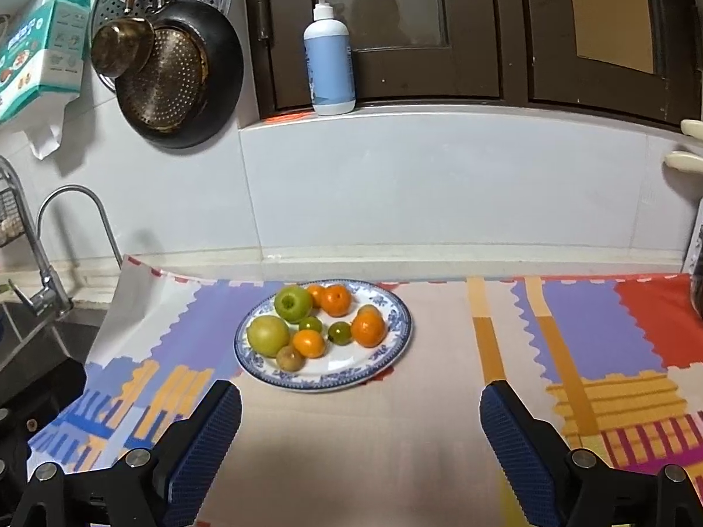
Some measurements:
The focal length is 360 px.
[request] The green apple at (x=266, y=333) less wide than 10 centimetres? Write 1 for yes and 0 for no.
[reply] 1
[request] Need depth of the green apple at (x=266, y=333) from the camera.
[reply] Roughly 39.2 centimetres from the viewpoint.
